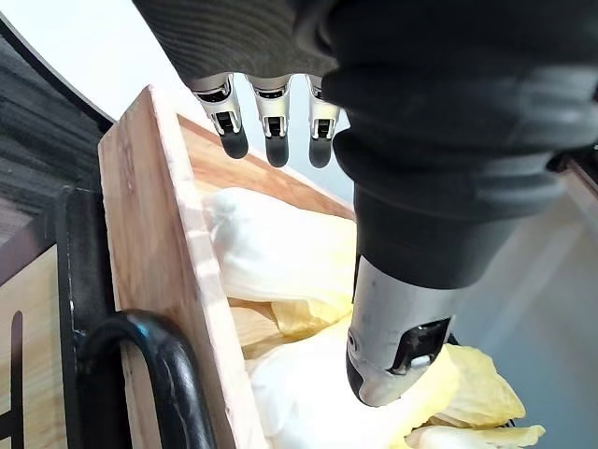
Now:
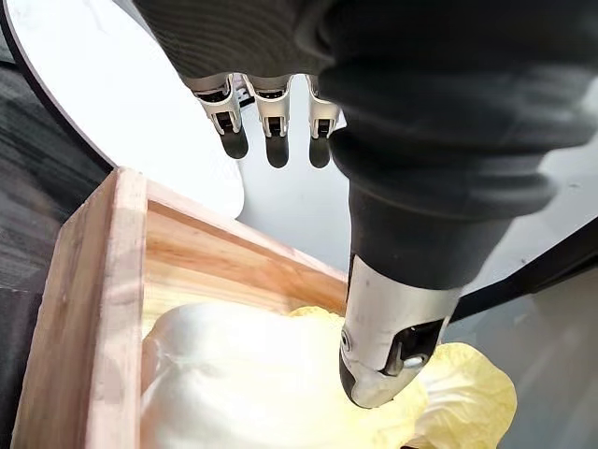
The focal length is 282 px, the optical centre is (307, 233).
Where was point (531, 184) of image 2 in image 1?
on the gripper
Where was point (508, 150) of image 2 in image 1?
on the gripper
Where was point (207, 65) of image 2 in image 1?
on the gripper
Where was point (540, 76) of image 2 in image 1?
on the gripper
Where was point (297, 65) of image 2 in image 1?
on the gripper
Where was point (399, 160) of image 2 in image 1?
on the gripper
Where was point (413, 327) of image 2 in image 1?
on the gripper
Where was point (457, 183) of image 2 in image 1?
on the gripper
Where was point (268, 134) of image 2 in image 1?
on the gripper
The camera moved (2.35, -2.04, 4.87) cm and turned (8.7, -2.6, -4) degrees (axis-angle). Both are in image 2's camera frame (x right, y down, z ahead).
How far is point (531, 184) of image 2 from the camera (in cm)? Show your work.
Match in image 1: it moves with the camera, so can't triangulate
Depth by eye ≈ 5.5 cm
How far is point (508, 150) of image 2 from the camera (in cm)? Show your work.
Match in image 1: it moves with the camera, so can't triangulate
Depth by eye ≈ 5.0 cm
